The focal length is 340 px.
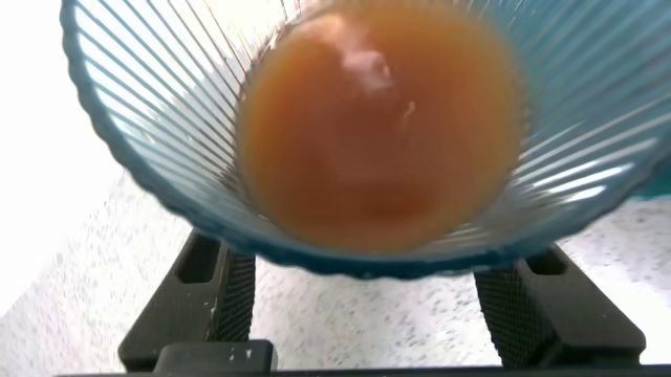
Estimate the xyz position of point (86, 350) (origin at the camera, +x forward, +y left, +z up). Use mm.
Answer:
(462, 335, -225)

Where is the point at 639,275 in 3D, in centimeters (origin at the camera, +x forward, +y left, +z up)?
(23.3, -21.5, -6.2)

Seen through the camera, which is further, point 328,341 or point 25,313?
point 25,313

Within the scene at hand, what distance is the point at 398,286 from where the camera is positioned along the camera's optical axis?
0.300 m

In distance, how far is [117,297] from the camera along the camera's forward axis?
1.471 feet

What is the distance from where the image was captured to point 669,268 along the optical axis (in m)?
0.227

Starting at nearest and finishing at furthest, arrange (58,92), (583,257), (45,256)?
1. (583,257)
2. (58,92)
3. (45,256)

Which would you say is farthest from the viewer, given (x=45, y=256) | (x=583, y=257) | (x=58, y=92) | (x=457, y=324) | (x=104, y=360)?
(x=45, y=256)

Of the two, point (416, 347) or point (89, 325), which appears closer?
point (416, 347)

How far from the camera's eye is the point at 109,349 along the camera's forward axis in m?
0.444

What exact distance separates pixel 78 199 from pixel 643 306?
624mm

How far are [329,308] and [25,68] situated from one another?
372 mm

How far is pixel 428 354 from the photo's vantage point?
0.284m

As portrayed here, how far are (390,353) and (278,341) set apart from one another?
0.380 feet

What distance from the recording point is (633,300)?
0.762 feet

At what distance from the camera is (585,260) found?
24.7cm

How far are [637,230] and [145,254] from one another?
50.1cm

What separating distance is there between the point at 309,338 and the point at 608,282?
0.819 ft

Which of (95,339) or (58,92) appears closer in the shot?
(58,92)

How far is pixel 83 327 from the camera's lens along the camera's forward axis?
0.470 meters

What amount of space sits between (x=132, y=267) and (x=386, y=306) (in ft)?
1.115

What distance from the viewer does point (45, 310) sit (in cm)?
51.0

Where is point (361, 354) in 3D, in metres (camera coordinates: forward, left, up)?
(0.307, -0.029, -0.152)
